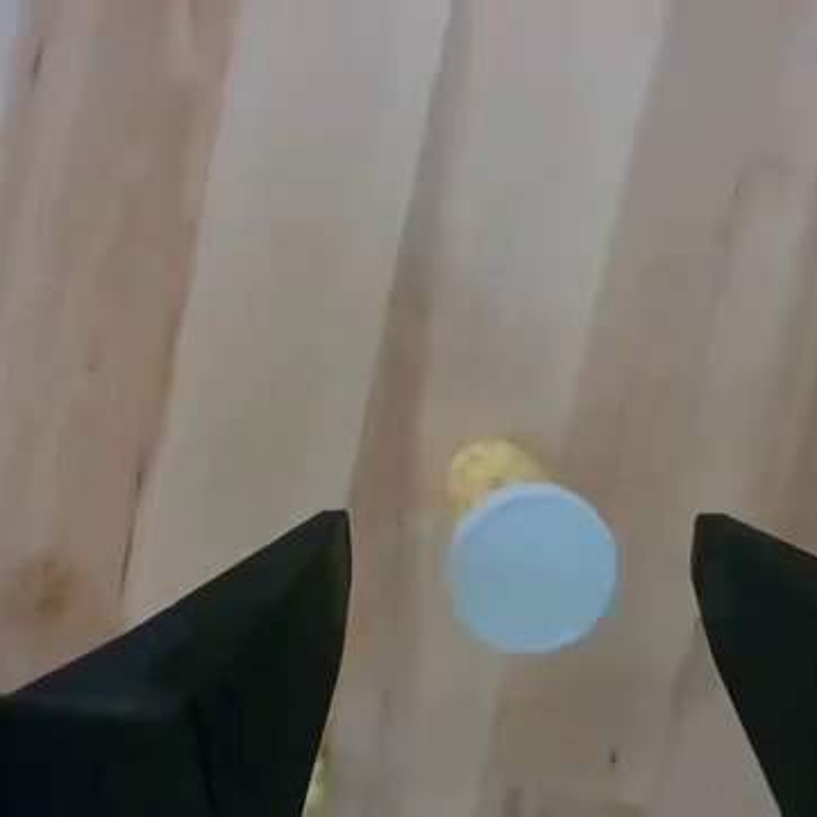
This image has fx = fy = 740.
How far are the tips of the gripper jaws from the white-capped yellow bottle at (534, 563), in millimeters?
6
